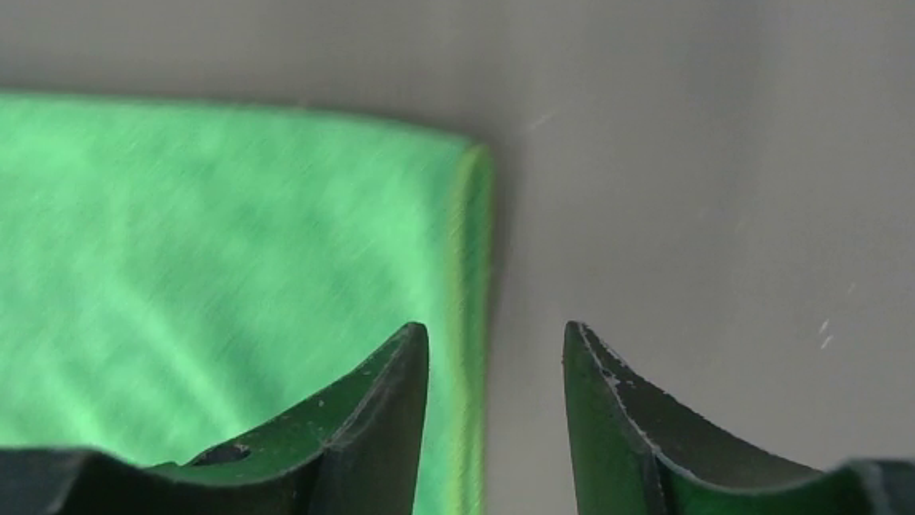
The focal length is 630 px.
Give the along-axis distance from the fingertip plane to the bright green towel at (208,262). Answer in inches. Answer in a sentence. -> Along where the gripper points, the separation between its tips and the bright green towel at (208,262) is 1.8 inches.
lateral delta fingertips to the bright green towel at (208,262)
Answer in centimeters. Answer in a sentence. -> In the left-right direction, the bright green towel at (208,262) is displaced from the claw by 9.4 centimeters left.
